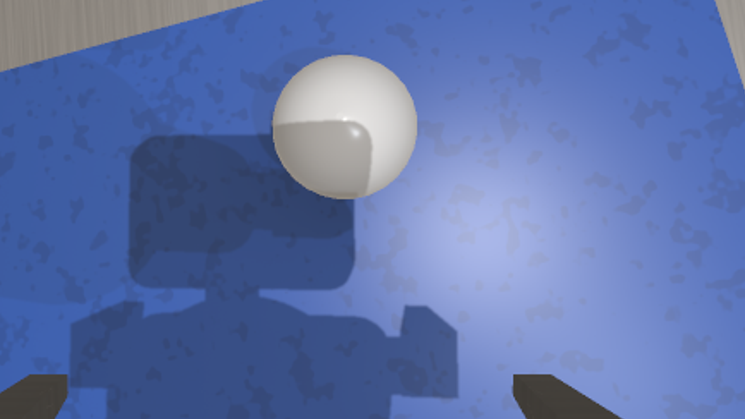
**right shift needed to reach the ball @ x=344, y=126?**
Yes.

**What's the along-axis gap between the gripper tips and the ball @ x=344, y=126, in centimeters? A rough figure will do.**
Approximately 7 centimeters.

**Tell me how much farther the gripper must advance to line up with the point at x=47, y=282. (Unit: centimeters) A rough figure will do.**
Approximately 12 centimeters.

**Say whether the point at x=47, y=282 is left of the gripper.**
Yes.

